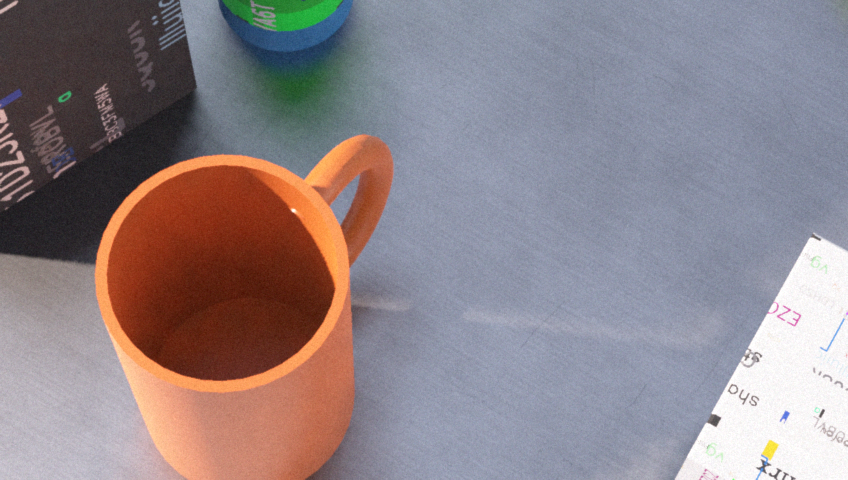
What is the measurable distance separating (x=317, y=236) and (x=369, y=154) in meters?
0.028

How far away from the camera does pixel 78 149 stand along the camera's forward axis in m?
0.641

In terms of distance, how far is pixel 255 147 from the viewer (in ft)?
2.143

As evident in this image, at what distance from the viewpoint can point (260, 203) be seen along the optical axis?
553 millimetres

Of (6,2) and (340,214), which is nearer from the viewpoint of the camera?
(6,2)

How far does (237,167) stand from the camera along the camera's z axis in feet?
1.746

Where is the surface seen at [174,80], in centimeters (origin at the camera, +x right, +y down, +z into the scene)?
(-8.1, -5.2, 64.5)

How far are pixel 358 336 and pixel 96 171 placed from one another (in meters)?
0.103

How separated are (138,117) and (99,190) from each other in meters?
0.027

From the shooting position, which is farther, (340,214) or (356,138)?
(340,214)

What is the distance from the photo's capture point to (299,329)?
626 millimetres

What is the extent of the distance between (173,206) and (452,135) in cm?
13.7

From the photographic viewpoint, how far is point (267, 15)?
0.643 m

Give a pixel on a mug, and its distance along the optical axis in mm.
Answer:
(241, 307), 629 mm

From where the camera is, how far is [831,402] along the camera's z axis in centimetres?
45.6

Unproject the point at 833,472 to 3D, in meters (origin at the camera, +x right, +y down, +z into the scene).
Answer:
(0.093, 0.053, 0.450)

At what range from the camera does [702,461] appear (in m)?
0.451

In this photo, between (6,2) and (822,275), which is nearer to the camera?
(822,275)
